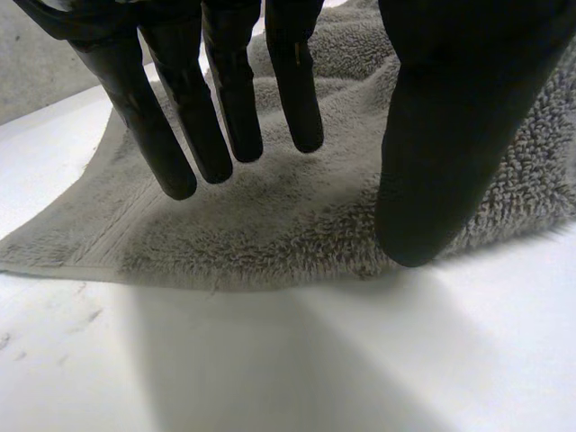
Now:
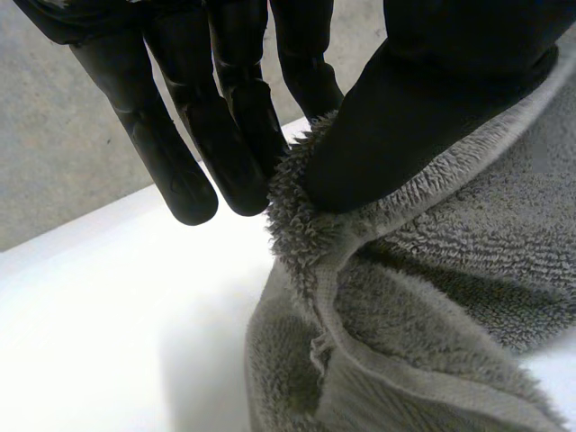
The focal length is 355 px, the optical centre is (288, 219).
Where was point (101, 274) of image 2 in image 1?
[20, 165]
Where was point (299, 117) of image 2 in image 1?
hidden
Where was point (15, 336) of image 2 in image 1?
out of view
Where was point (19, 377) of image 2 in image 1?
out of view
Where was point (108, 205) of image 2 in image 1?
[27, 115]
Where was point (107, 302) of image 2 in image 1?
[27, 183]
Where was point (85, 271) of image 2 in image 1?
[2, 165]
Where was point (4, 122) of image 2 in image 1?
out of view
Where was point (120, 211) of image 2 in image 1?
[41, 117]
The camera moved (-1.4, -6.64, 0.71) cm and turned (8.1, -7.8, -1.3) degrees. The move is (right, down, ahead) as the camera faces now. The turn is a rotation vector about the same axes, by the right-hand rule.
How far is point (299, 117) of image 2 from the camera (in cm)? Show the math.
In image 1: hidden, so can't triangulate
Depth ≈ 76.5 cm
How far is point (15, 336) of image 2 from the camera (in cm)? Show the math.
In image 1: out of view, so can't triangulate
Depth ≈ 31.4 cm
